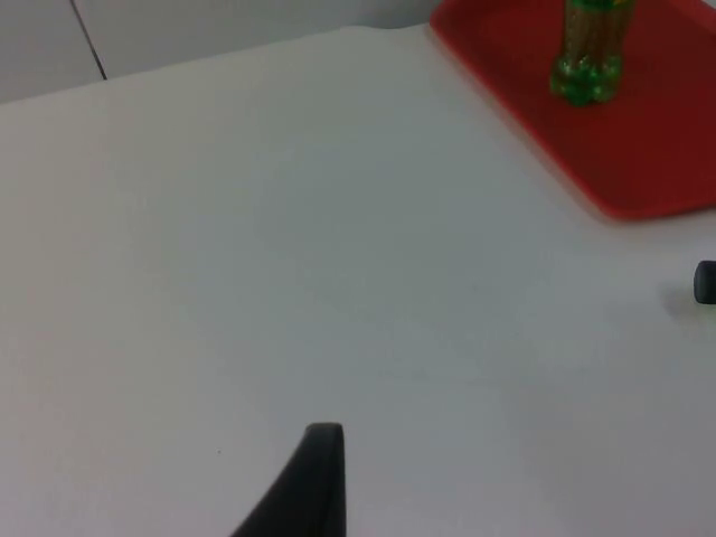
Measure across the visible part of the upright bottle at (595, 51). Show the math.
Physical size ≈ 5.2 cm
Edges: (561, 45), (622, 56)
Size in the image = √((622 − 561)² + (56 − 45)²) = 62 px
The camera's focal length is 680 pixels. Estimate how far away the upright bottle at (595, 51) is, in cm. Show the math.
Distance = focal length × physical size ÷ size in the image = 680 × 5.2 ÷ 62 = 57.0 cm
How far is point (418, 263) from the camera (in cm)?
52.4
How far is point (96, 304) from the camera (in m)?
0.523
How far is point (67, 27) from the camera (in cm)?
66.4
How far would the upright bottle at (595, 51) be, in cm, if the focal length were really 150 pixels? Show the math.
Distance = focal length × physical size ÷ size in the image = 150 × 5.2 ÷ 62 = 12.6 cm
